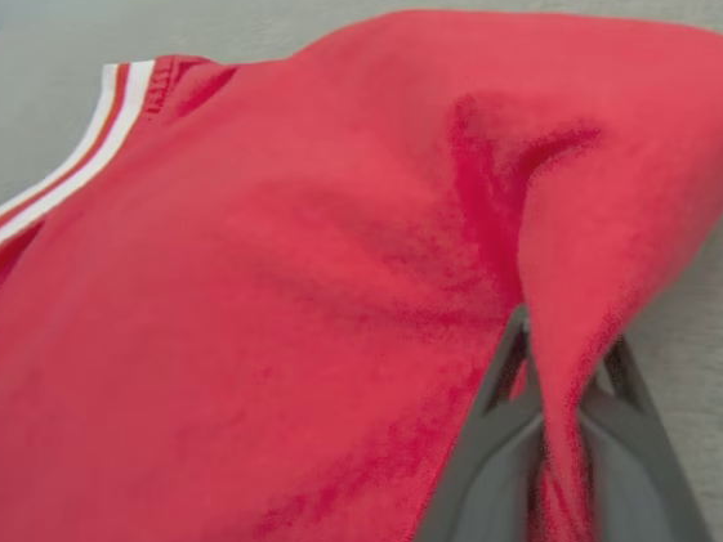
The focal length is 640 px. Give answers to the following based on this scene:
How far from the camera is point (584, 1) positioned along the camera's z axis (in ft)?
0.674

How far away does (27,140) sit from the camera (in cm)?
34.0

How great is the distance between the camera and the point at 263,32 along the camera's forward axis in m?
0.304

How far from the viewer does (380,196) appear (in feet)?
0.498

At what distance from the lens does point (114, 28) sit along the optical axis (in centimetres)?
41.2

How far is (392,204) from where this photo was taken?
0.490ft

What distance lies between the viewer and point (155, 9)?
16.02 inches

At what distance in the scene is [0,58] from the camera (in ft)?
1.587

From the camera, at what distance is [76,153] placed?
0.285 m
